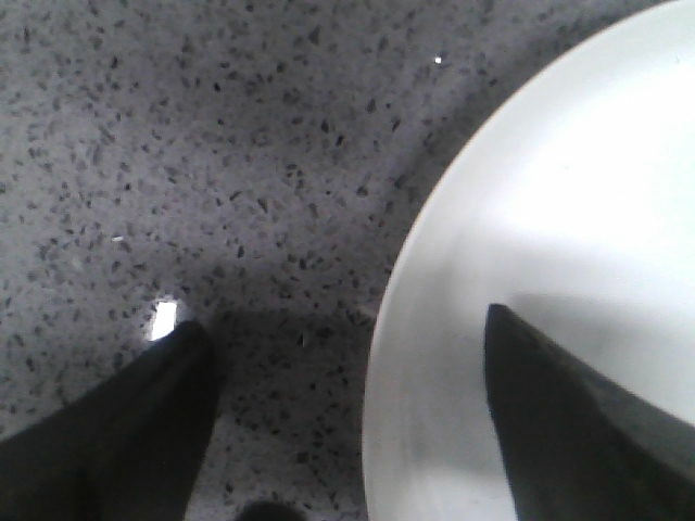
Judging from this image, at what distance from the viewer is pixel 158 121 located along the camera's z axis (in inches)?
4.85

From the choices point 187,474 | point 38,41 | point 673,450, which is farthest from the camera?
point 38,41

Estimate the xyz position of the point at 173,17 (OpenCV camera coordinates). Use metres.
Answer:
(-0.040, -0.050, 0.122)

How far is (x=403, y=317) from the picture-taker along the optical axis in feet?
0.392

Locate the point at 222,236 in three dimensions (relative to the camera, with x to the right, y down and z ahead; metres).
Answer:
(-0.030, 0.000, 0.125)

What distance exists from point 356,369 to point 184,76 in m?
0.079

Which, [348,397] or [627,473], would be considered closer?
[627,473]

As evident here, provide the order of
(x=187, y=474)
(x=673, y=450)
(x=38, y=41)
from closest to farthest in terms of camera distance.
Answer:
(x=673, y=450), (x=187, y=474), (x=38, y=41)

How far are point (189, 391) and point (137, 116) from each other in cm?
6.3

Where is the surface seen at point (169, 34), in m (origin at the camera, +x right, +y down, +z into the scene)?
(-0.041, -0.046, 0.123)

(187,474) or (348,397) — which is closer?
(187,474)

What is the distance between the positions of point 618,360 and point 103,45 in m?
0.142

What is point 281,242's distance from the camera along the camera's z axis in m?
0.125

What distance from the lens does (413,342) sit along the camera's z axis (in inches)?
4.80

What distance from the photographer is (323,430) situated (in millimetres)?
127

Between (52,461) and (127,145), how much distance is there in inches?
3.03

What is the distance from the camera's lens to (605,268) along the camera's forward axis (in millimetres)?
127

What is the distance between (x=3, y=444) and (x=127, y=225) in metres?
0.062

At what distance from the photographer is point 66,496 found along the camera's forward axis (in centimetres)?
6.2

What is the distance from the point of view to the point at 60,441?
0.070 metres

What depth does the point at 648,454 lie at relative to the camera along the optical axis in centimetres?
6.6

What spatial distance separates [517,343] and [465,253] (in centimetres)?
2.4

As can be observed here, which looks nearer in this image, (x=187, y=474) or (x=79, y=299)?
(x=187, y=474)
